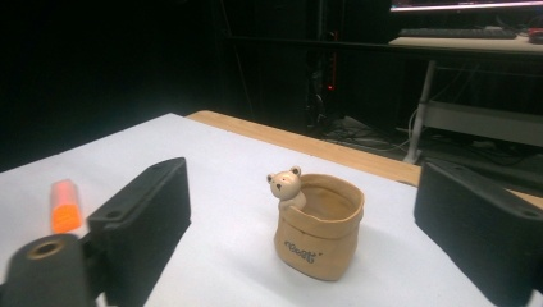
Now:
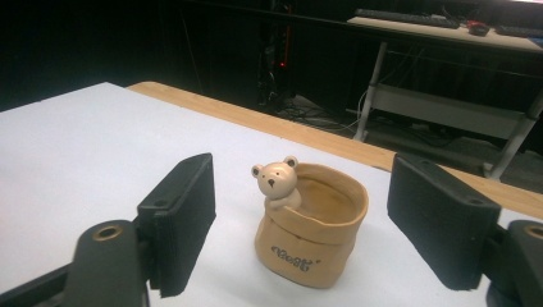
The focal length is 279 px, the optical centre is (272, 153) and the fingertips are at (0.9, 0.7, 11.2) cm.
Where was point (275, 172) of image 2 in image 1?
[282, 178]
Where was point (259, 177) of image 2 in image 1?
[271, 182]
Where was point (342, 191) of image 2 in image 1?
[347, 197]
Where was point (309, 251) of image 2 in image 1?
[312, 244]
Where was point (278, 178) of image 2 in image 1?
[284, 183]
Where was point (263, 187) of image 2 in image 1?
[273, 191]
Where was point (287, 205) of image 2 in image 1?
[293, 205]
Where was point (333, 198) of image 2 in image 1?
[341, 204]
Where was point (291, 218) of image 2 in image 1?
[296, 216]
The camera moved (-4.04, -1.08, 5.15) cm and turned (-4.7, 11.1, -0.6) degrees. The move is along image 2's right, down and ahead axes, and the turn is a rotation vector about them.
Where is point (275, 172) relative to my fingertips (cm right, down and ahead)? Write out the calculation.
In image 1: (282, 178)
Lens distortion: small
Corrected for the turn = (282, 178) rotated by (4.7, -11.1, 0.6) degrees = (227, 155)
Parallax in x = 227 - 275 = -48 px
Pixels from centre = 227 - 272 = -45 px
Depth = (focal length × move right - pixels from centre × move ahead) / parallax = (279 × (-4.04) - (-45) × 5.15) / (-48) = (-1127.16 - (-231.75)) / (-48) = -895.41 / (-48) = 18.7 cm
Right of the camera = (x - centre x) × depth / focal length = (275 - 272) × 18.7 / 279 = 0.2 cm
Down from the camera = (y - centre y) × depth / focal length = (172 - 153) × 18.7 / 279 = 1.3 cm
Offset = (right, down, depth) - fingertips = (0.2, 1.3, 18.7) - (0.9, 0.7, 11.2) = (-0.7, 0.6, 7.5) cm
Would the fingertips close on that exact spot? no
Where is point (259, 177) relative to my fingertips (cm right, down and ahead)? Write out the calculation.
In image 1: (271, 182)
Lens distortion: small
Corrected for the turn = (271, 182) rotated by (4.7, -11.1, 0.6) degrees = (216, 159)
Parallax in x = 216 - 259 = -43 px
Pixels from centre = 216 - 272 = -56 px
Depth = (focal length × move right - pixels from centre × move ahead) / parallax = (279 × (-4.04) - (-56) × 5.15) / (-43) = (-1127.16 - (-288.4)) / (-43) = -838.76 / (-43) = 19.5 cm
Right of the camera = (x - centre x) × depth / focal length = (259 - 272) × 19.5 / 279 = -0.9 cm
Down from the camera = (y - centre y) × depth / focal length = (177 - 153) × 19.5 / 279 = 1.7 cm
Offset = (right, down, depth) - fingertips = (-0.9, 1.7, 19.5) - (0.9, 0.7, 11.2) = (-1.8, 1.0, 8.3) cm
Would the fingertips close on that exact spot? no
